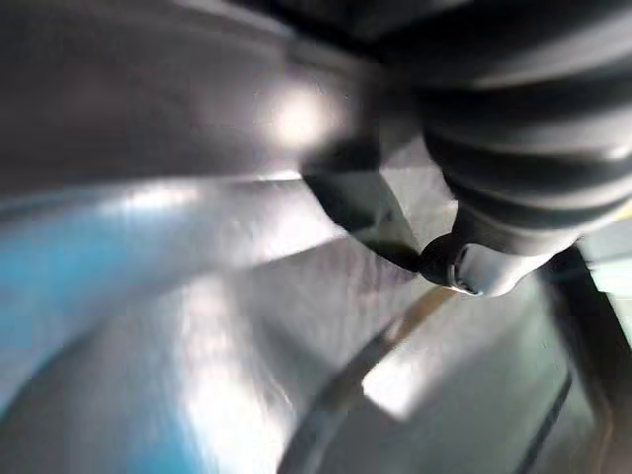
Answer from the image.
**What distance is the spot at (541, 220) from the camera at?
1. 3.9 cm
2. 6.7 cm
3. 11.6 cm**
2

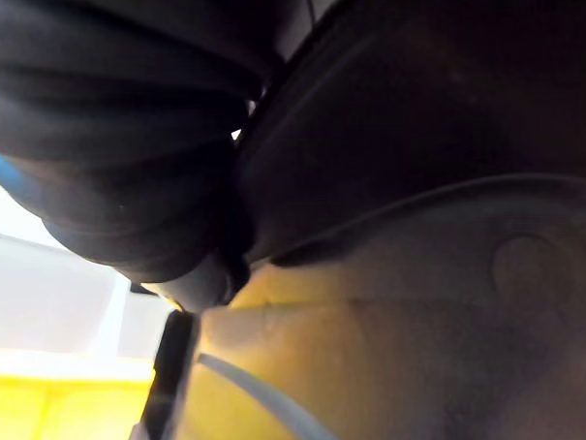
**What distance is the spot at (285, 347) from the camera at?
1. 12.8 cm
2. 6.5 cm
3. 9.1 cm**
3

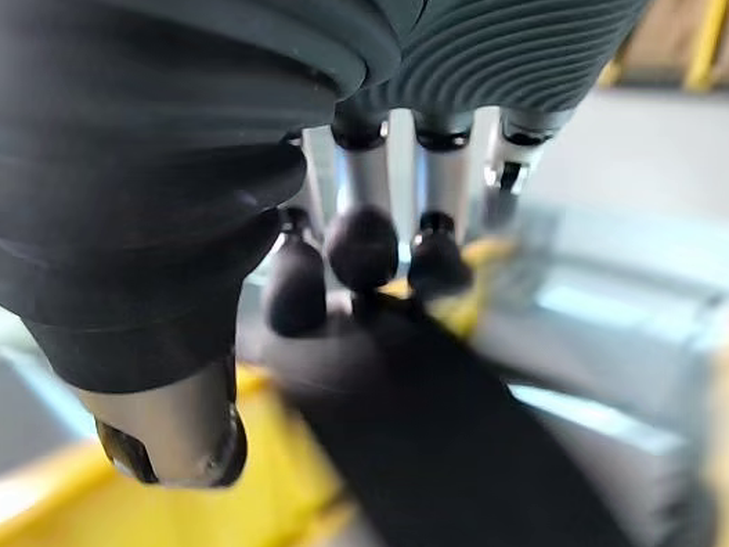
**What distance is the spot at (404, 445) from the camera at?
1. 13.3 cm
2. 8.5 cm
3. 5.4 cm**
1

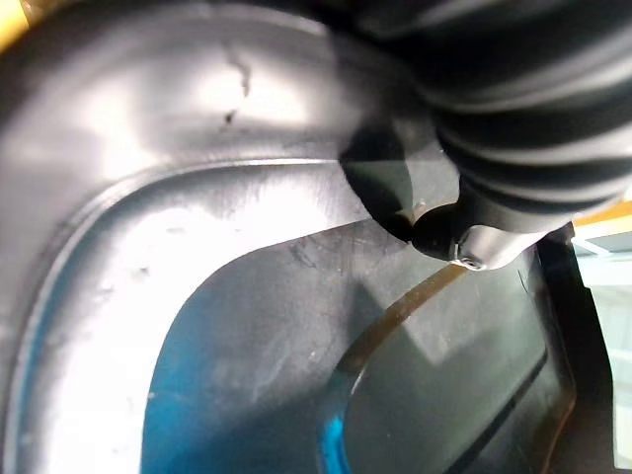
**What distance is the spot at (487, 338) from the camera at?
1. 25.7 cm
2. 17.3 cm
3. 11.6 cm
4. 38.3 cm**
2

